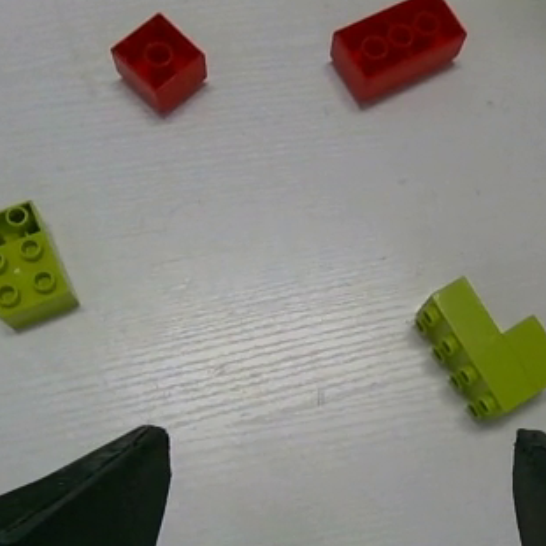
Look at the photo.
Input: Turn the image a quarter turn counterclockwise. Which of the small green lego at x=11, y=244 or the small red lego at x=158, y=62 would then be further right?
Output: The small green lego.
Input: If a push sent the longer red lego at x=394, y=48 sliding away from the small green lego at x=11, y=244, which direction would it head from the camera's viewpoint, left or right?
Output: Right.
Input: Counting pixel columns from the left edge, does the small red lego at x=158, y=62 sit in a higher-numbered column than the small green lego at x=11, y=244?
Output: Yes.
